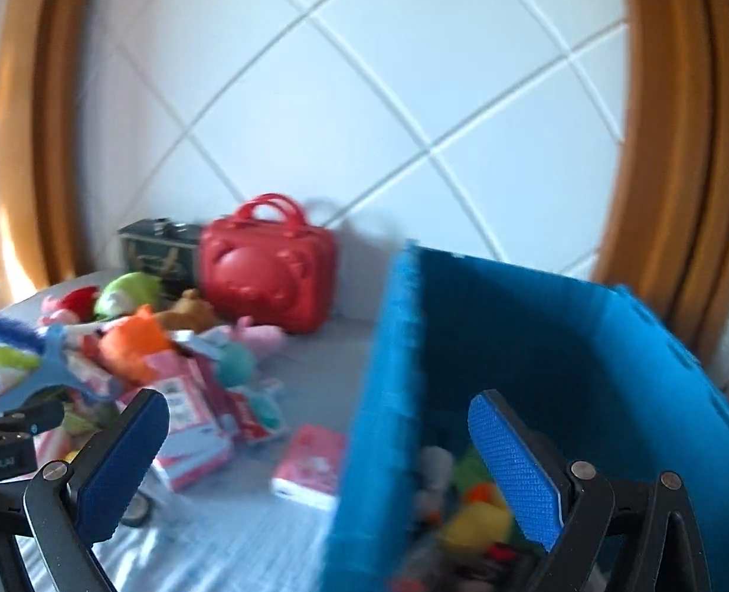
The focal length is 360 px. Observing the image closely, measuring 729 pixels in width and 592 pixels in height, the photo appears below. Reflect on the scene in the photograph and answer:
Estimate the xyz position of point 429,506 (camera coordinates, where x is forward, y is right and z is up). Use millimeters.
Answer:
(401, 89, -264)

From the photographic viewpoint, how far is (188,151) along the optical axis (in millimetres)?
781

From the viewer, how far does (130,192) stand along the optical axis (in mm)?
844

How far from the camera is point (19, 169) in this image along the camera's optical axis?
2.243 feet

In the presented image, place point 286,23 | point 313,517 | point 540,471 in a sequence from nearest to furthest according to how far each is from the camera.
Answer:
1. point 540,471
2. point 313,517
3. point 286,23

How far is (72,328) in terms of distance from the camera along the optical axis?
49.1 centimetres

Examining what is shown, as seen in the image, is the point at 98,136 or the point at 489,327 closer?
the point at 489,327

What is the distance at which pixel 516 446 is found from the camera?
3.27 inches

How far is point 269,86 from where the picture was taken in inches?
27.49

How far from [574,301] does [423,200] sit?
0.39 meters

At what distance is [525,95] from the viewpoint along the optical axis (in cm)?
63.3

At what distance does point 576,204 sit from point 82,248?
4.557 feet

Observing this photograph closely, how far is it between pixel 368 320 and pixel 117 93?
943mm

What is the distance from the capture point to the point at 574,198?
2.308 ft

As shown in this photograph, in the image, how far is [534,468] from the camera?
7.3 centimetres

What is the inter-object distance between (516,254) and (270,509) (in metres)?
0.70

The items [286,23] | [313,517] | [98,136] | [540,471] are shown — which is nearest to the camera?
[540,471]

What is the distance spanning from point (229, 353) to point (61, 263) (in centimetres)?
80.3

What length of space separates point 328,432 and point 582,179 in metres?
0.73

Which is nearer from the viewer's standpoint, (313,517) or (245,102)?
(313,517)

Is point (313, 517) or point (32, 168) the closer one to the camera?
point (313, 517)

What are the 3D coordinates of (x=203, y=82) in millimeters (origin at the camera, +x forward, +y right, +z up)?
(703, -373, 517)

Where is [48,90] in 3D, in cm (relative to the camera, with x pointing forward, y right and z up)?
(61.7, -88.9, 60.0)
